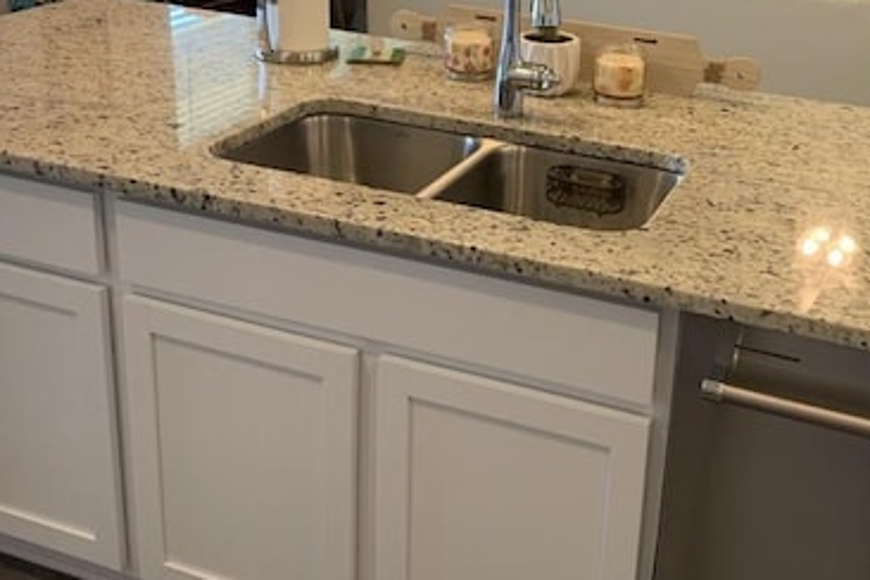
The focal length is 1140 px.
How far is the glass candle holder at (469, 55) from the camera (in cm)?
213.5
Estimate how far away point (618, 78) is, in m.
2.037
